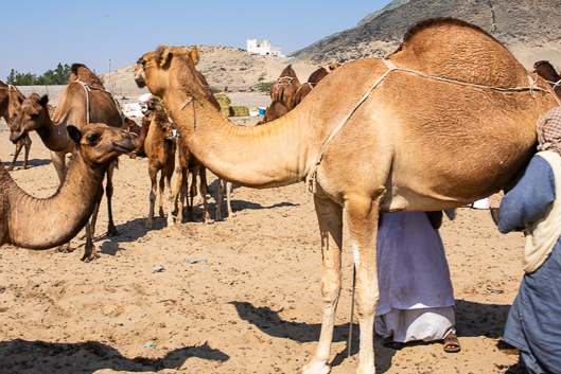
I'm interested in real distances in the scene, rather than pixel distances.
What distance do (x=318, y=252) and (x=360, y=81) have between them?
16.5 ft

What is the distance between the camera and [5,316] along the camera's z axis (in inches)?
270

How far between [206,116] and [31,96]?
421cm

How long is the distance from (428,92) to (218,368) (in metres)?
3.11

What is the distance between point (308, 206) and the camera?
523 inches

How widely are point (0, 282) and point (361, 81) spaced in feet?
18.7

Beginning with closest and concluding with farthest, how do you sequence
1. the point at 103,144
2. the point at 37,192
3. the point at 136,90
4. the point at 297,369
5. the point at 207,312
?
the point at 103,144, the point at 297,369, the point at 207,312, the point at 37,192, the point at 136,90

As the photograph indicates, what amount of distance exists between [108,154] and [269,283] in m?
4.19

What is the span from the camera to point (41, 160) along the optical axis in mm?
19563

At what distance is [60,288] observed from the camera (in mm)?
7801

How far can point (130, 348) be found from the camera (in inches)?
243

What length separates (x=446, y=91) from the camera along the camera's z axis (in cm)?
487

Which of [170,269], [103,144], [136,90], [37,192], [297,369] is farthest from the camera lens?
[136,90]

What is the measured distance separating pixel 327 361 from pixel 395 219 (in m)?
1.50

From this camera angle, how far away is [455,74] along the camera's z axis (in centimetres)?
496

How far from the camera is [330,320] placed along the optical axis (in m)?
5.57

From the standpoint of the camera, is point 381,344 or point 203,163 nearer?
point 203,163

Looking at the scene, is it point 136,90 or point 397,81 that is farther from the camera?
point 136,90

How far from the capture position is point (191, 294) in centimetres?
770

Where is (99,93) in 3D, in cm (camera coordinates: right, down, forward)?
(-360, -186, 1174)

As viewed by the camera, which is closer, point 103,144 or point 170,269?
point 103,144

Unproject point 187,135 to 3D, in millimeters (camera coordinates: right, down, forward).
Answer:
(-786, -442, 5033)

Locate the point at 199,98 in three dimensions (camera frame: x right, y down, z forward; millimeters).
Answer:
(-683, -757, 5042)
